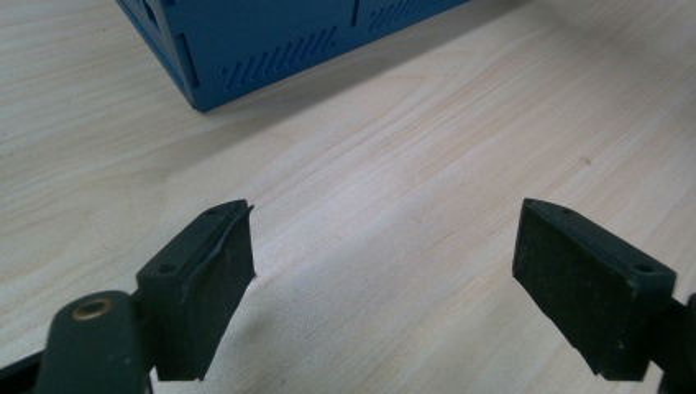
* **point (222, 215) z-depth:** 8.4 centimetres.
* **farther one between the worktop near (411, 204) and point (478, 28):** Point (478, 28).
* **camera proximity point (480, 91) vs point (388, 142):** Point (388, 142).
* **d(point (388, 142), the worktop near (411, 204)):** 3.3 centimetres.
* **point (222, 215) to point (591, 320) straight line:** 8.2 centimetres.
* **point (478, 28) → point (480, 91) length:** 5.5 centimetres.
